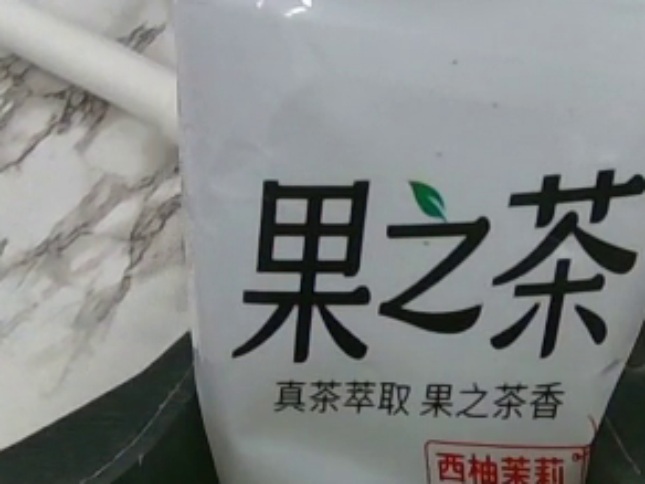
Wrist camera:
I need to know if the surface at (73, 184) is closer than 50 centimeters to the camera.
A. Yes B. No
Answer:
A
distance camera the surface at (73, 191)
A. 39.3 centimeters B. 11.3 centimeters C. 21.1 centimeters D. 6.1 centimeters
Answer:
A
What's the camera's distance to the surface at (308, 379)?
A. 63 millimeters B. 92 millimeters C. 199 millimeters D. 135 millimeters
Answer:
B
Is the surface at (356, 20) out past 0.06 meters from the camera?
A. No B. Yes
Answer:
B
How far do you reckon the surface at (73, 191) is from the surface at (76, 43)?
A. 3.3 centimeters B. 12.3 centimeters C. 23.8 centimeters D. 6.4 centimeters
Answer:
D
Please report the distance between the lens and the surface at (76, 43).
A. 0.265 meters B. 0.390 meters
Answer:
B
